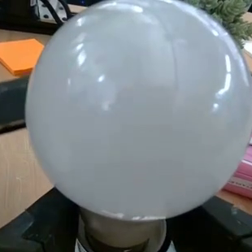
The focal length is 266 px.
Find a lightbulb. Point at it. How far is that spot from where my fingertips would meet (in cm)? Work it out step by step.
Where the fingertips would meet: pixel (119, 189), depth ≈ 10.9 cm
Lightbulb: pixel (139, 106), depth ≈ 5.6 cm
Forward = object depth - fingertip depth = 5.6 - 10.9 = -5.3 cm
Right of the fingertips ≈ -0.1 cm
Down from the fingertips ≈ -2.7 cm
Distance = √(forward² + right² + down²) = √((-5.3)² + (-0.1)² + (-2.7)²) = 5.9 cm
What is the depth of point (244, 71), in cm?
6.1
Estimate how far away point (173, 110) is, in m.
0.06
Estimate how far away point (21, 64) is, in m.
0.33
